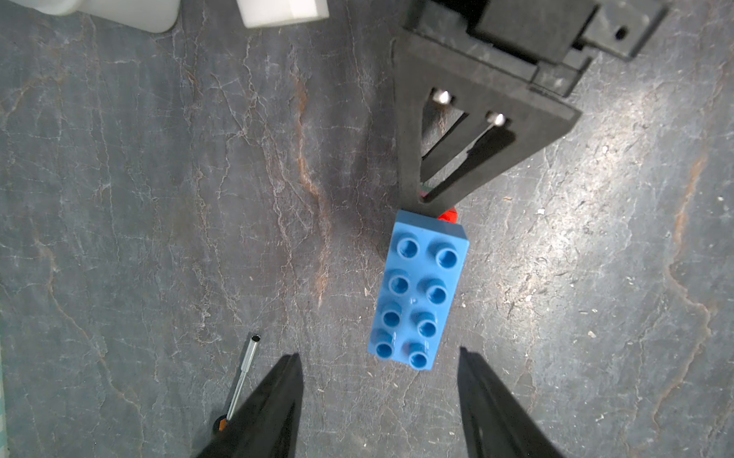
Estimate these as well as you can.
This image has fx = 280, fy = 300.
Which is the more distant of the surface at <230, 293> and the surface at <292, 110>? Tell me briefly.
Farther: the surface at <230, 293>

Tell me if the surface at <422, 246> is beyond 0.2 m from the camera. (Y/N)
N

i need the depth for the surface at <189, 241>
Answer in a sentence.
That's 0.256 m.

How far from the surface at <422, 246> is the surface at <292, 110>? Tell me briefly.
Around 0.146 m, point to point.

